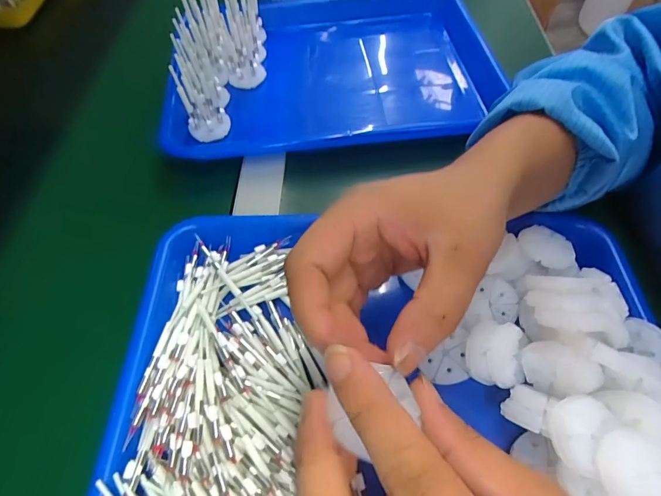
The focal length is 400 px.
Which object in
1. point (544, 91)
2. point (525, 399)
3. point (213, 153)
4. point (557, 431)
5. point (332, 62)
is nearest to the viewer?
point (557, 431)

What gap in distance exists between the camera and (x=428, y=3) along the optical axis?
49.4 cm

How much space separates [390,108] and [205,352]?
29.8cm

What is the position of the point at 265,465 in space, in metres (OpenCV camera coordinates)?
(-0.035, 0.117, 0.215)

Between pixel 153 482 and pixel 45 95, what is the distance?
0.61m

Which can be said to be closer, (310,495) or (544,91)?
(310,495)

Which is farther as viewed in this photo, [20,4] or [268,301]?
[20,4]

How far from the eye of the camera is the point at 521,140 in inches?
9.66

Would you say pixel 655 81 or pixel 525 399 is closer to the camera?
pixel 525 399

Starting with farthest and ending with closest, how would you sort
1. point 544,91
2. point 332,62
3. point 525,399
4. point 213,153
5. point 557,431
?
point 332,62
point 213,153
point 544,91
point 525,399
point 557,431

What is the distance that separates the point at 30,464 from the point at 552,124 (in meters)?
0.84

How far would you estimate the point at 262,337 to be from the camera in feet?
0.90

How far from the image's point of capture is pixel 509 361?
24.7 cm

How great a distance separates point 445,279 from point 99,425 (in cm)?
77.1

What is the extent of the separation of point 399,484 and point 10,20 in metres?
0.66

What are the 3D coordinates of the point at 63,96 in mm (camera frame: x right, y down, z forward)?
(-408, -231, 611)

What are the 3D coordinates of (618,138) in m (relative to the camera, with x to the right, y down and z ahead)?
(0.191, -0.072, 0.266)

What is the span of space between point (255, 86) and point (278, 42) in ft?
0.29

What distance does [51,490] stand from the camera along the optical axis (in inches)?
25.07

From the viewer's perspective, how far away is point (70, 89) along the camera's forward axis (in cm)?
61.7

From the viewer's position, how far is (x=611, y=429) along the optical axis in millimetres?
202

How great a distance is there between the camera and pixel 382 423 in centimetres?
12.9

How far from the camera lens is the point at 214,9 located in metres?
0.41
